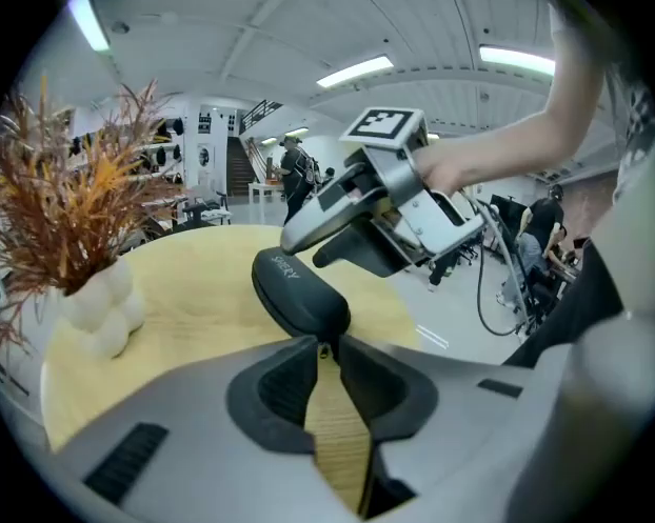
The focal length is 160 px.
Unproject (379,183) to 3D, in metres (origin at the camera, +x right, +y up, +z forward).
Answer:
(0.045, 0.067, 0.124)

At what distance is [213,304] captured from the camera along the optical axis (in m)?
0.176

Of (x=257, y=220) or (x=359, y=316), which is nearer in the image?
(x=359, y=316)

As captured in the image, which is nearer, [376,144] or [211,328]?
[376,144]

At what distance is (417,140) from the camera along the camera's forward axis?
11.9cm

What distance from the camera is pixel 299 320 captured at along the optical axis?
0.139 metres

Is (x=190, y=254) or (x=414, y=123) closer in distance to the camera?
(x=414, y=123)

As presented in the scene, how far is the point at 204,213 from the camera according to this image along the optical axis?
1.429 metres

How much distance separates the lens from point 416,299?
148.5 centimetres

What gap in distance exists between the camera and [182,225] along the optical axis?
107.8 cm

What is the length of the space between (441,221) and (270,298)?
0.174 metres

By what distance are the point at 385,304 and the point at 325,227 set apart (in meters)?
0.161

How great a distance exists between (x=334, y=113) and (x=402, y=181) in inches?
183.40

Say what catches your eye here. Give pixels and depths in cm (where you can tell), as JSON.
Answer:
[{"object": "white lumpy vase", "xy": [100, 307]}, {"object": "case", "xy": [299, 292], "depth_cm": 15.3}]

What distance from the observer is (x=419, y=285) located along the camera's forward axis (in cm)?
169.0

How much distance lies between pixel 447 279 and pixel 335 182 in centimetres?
243.0

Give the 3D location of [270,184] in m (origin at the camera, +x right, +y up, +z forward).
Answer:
(-0.910, 1.219, 2.281)

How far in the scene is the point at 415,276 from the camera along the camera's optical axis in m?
1.856
